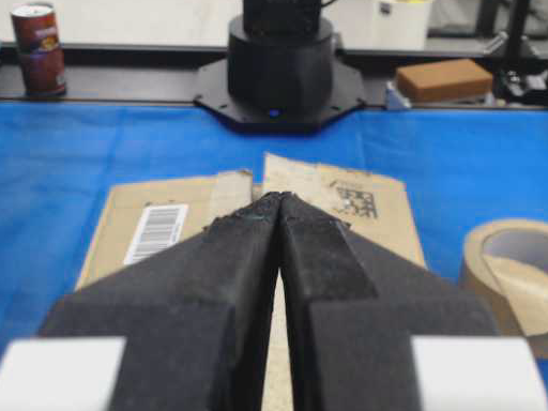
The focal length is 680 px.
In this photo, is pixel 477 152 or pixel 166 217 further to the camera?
pixel 477 152

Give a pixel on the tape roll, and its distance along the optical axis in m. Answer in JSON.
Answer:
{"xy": [537, 284], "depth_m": 0.101}

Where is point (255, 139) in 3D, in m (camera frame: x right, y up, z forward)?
(-0.020, 0.070, 0.721)

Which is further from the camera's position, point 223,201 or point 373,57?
point 373,57

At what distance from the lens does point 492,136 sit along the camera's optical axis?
2.426 feet

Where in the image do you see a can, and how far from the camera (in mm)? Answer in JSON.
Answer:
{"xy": [42, 47], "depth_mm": 824}

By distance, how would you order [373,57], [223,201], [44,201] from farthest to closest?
[373,57], [44,201], [223,201]

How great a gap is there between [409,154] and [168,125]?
261mm

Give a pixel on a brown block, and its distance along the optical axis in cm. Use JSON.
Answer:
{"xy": [443, 79], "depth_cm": 82.0}

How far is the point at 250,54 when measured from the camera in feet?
2.420

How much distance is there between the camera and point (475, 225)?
0.435ft

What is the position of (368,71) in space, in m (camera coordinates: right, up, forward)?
(0.125, 0.178, 0.895)

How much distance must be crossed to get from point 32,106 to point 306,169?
0.426 m

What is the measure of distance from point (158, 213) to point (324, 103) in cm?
36.7

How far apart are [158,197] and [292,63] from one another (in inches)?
12.66

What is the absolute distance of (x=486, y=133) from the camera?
0.745 metres

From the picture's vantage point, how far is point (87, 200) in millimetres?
617

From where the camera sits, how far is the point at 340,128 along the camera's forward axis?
0.743m

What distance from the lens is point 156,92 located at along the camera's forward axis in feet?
2.734

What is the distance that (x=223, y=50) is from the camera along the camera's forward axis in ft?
2.972
